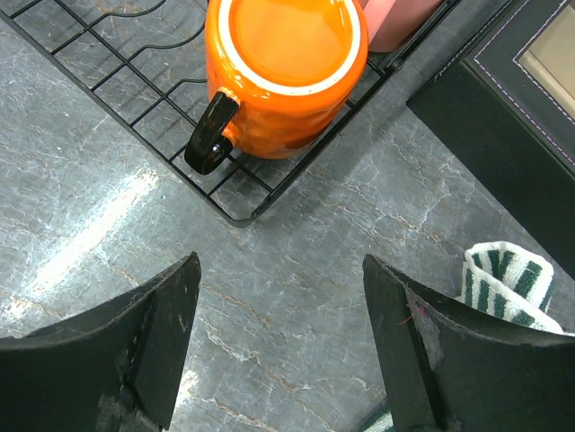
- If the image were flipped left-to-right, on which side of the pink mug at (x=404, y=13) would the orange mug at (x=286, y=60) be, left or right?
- right
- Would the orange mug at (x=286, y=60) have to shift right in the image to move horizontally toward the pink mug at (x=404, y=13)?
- yes
